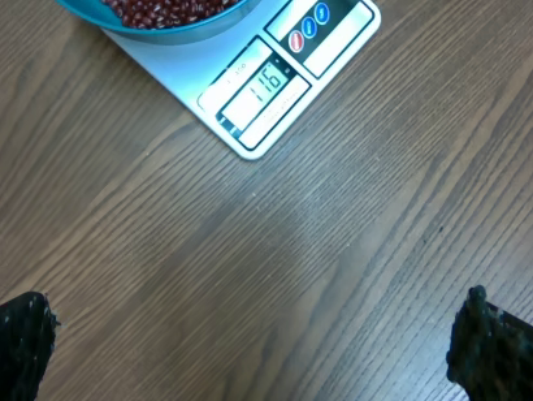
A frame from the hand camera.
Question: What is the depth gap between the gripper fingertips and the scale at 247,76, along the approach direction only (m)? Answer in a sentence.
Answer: The fingertips would come level with the scale at 247,76 after a forward move of 0.238 m.

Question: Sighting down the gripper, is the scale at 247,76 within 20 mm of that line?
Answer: yes

